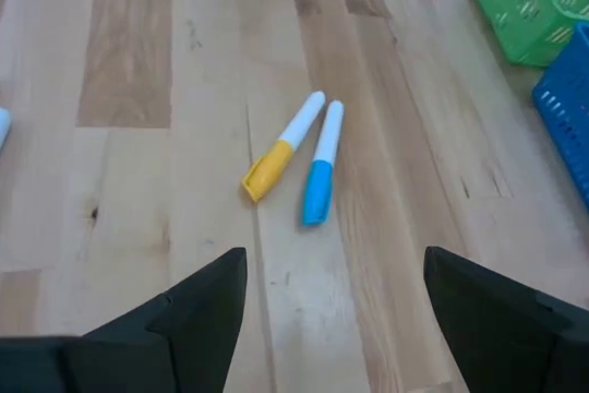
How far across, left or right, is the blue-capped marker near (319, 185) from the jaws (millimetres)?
Left: 2 millimetres

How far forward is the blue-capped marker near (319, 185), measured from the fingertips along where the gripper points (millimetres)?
86 millimetres

